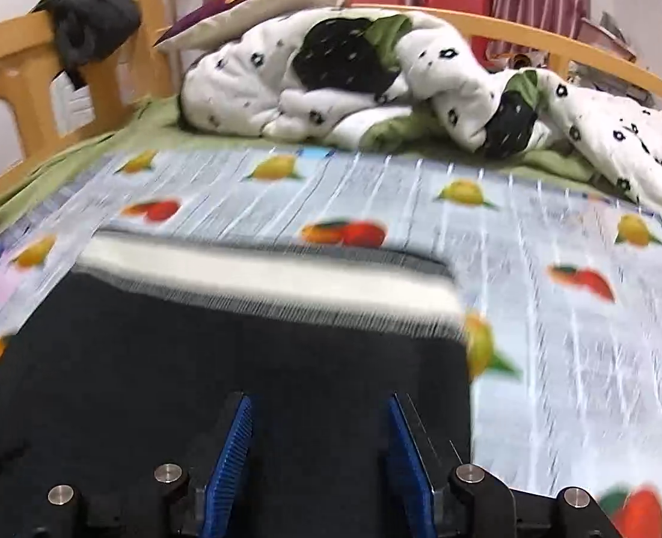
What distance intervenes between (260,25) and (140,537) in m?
0.718

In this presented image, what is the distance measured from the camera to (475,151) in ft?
1.632

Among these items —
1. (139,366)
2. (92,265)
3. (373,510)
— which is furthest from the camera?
(92,265)

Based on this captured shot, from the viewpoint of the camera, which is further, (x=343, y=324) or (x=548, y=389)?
(x=548, y=389)

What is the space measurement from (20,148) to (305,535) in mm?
887

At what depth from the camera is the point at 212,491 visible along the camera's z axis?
0.220 feet

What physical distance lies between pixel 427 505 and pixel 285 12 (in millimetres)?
738

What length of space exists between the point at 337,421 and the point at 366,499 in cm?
3.8

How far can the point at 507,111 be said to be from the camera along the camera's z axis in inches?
18.39

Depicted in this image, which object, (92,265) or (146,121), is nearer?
(92,265)

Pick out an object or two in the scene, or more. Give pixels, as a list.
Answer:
- headboard (10, 74)

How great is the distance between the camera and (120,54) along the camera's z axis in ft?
2.654

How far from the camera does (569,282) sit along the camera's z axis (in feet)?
1.002

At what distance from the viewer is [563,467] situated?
0.170 meters

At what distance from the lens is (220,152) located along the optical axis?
0.538 meters

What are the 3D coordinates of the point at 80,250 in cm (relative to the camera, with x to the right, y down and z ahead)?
(-29.2, -3.0, 36.3)

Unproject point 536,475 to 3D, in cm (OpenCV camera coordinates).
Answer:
(12.3, 11.7, 16.9)

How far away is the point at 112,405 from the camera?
168mm
